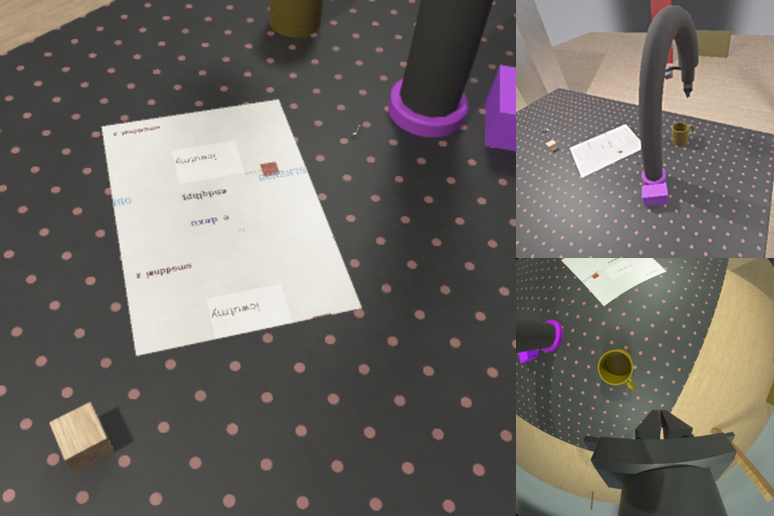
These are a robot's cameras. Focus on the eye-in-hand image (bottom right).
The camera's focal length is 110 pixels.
pixel (619,387) distance from the mug @ (616,368) = 0.05 m
pixel (619,387) camera distance = 0.31 m
farther item, pixel (712,359) vs pixel (643,330) = Pixel (712,359)
distance camera to the mug @ (616,368) = 0.29 m
distance camera to pixel (593,290) = 0.21 m
distance from camera to pixel (558,382) = 0.28 m
pixel (700,362) observed depth = 1.02 m
pixel (649,328) range from camera = 0.27 m
